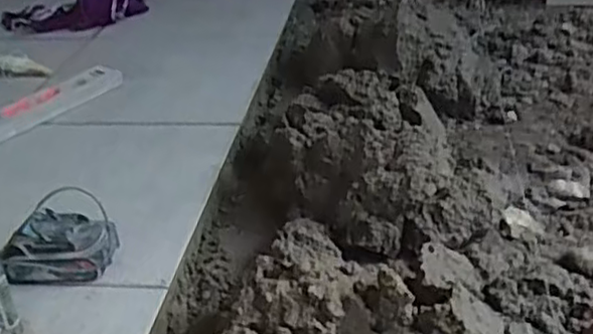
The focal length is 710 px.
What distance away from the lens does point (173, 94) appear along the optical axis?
119.9 centimetres

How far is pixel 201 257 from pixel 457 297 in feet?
1.156

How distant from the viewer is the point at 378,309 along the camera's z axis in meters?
0.642

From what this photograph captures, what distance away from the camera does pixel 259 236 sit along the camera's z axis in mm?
917

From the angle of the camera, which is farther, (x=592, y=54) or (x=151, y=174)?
(x=592, y=54)

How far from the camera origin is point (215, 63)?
132.7 cm

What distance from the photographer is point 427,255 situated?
683 mm

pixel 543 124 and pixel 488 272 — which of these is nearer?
pixel 488 272

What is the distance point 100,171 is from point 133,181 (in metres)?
0.057

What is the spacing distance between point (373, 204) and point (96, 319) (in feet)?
1.118

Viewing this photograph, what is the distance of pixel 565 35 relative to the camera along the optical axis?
1.476 meters

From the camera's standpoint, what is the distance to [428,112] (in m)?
1.010

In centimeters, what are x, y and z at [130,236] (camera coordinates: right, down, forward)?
(-19.9, 8.4, 84.8)

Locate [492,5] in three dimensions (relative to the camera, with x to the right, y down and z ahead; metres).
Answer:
(0.446, -0.365, 1.616)

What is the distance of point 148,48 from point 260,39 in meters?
0.229

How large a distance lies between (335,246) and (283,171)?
166 mm

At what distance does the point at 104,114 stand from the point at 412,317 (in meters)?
0.715

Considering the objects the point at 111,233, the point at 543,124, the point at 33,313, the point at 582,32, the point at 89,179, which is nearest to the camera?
the point at 33,313

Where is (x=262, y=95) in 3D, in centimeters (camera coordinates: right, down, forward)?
(-6.1, -12.9, 129.5)

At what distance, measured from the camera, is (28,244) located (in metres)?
0.789

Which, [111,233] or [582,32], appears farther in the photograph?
[582,32]

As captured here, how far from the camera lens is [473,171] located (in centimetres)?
91.8

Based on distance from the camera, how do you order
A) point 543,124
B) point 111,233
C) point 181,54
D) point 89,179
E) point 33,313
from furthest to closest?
point 181,54 → point 543,124 → point 89,179 → point 111,233 → point 33,313
